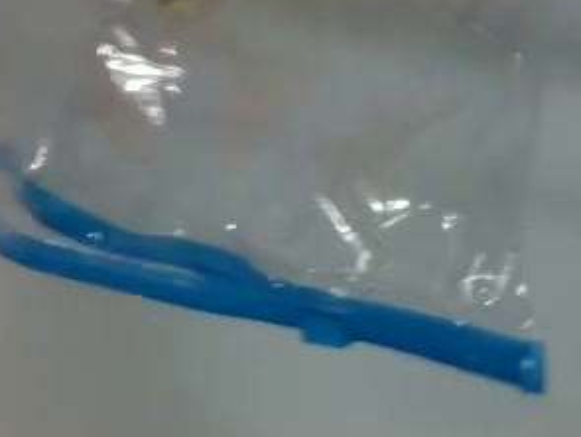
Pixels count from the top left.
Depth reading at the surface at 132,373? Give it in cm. 43.8 cm
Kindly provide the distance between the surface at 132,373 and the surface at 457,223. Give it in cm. 18.5 cm
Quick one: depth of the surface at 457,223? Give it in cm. 29.0 cm
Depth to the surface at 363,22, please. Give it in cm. 30.4 cm
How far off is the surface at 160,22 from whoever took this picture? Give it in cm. 36.9 cm
